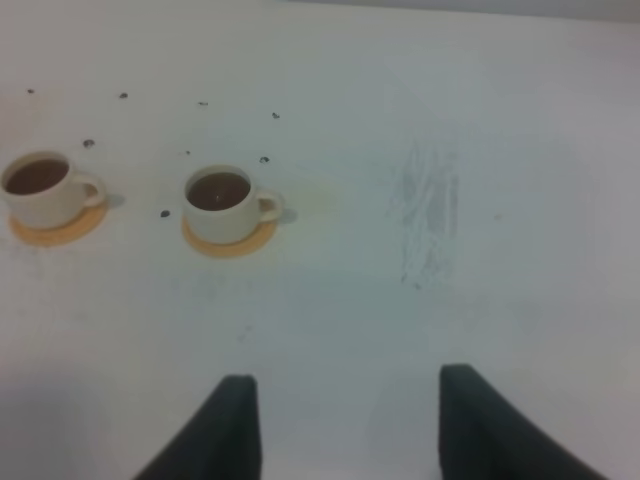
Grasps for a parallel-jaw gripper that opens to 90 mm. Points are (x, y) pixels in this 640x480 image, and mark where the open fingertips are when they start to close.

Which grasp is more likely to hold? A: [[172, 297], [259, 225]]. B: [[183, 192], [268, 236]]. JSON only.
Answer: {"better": "B", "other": "finger_hits_object"}

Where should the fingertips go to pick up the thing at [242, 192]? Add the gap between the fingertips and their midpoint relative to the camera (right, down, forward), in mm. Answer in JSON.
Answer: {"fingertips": [[175, 228], [293, 206]], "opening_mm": 90, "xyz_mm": [-62, -21, 456]}

